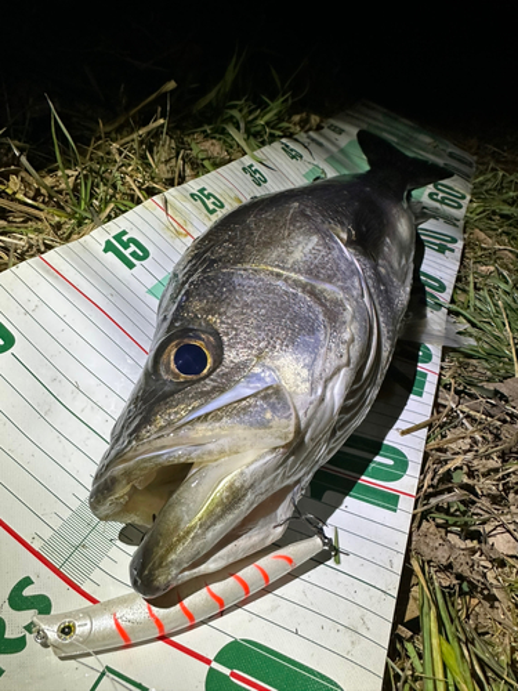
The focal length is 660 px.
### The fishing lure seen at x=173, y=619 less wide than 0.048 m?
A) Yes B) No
A

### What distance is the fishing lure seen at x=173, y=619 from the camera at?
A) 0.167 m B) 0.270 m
B

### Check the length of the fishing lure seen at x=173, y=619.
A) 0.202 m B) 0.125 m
B

